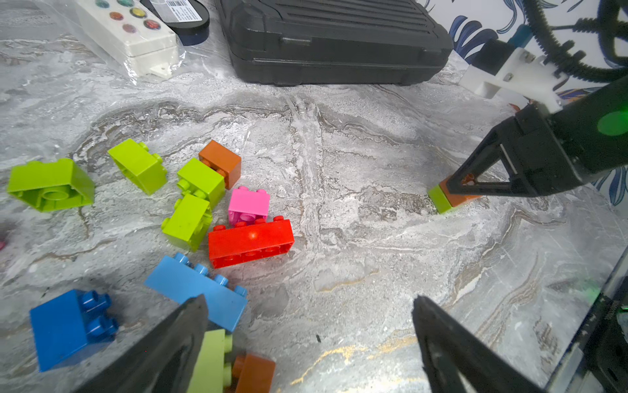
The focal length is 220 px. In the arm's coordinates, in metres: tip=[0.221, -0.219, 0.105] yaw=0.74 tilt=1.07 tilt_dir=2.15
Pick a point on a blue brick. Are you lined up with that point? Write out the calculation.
Blue brick: pixel (180, 280)
Going straight down, the gripper lands at: (273, 323)
Error right in the picture ~ -0.069 m
Error up in the picture ~ 0.021 m
Picture right, in the arm's axes = (cos(yaw), sin(yaw)) = (cos(0.74), sin(0.74)) = (0.738, 0.674)
Picture up, in the arm's axes = (-sin(yaw), cos(yaw)) = (-0.674, 0.738)
Move = error right * picture right + error up * picture up = -0.069 * (0.738, 0.674) + 0.021 * (-0.674, 0.738) = (-0.065, -0.031) m
Target = tip + move = (0.221, -0.219) + (-0.065, -0.031) = (0.156, -0.250) m
Distance to move = sqrt((-0.065)**2 + (-0.031)**2) = 0.072 m
Lined up (within 0.02 m)? 0.072 >= 0.02, so no
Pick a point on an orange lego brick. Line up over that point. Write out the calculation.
Orange lego brick: pixel (217, 156)
Going straight down, the gripper lands at: (273, 323)
Error right in the picture ~ -0.066 m
Error up in the picture ~ 0.117 m
Picture right, in the arm's axes = (cos(yaw), sin(yaw)) = (cos(0.74), sin(0.74)) = (0.738, 0.674)
Picture up, in the arm's axes = (-sin(yaw), cos(yaw)) = (-0.674, 0.738)
Move = error right * picture right + error up * picture up = -0.066 * (0.738, 0.674) + 0.117 * (-0.674, 0.738) = (-0.128, 0.042) m
Target = tip + move = (0.221, -0.219) + (-0.128, 0.042) = (0.093, -0.177) m
Distance to move = sqrt((-0.128)**2 + 0.042**2) = 0.135 m
Lined up already (within 0.02 m)? 0.135 >= 0.02, so no
